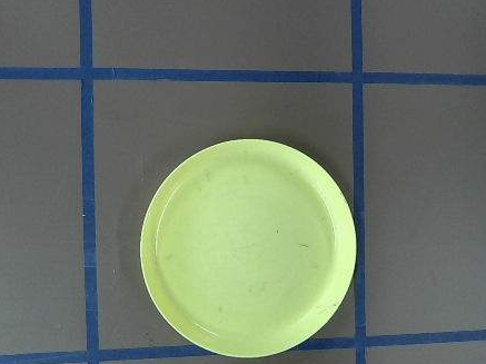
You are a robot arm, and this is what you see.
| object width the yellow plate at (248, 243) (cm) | 18.6 |
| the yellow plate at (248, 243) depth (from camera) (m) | 0.450 |
